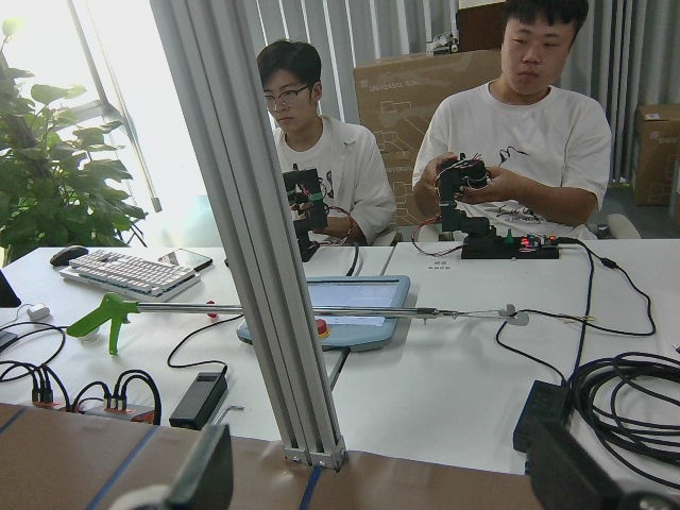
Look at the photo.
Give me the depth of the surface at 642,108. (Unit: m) It's roughly 2.760 m from the lens.
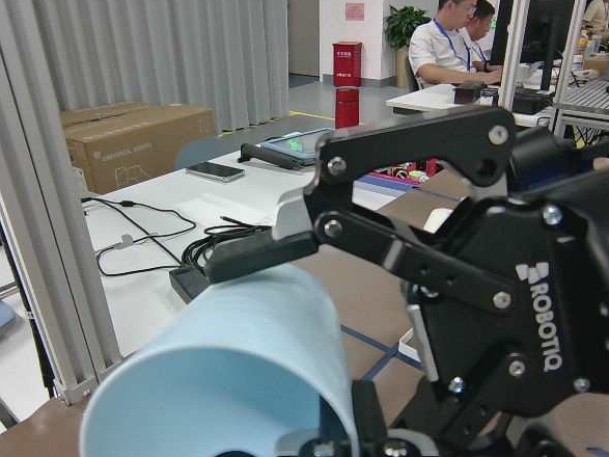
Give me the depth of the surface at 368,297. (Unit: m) It's roughly 0.670 m from the lens.
